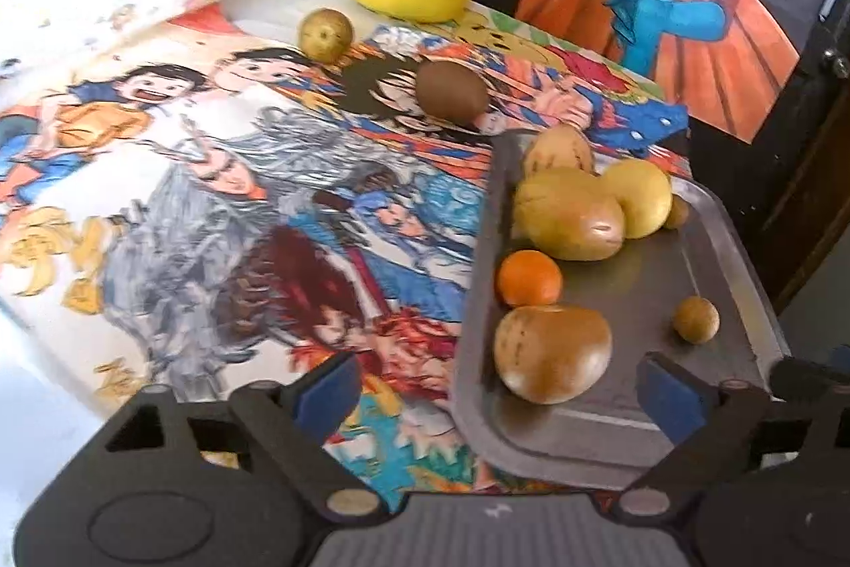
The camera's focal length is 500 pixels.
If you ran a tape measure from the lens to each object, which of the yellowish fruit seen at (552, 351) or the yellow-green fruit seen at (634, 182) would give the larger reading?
the yellow-green fruit

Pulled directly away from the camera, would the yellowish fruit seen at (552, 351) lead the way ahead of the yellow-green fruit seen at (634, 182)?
no

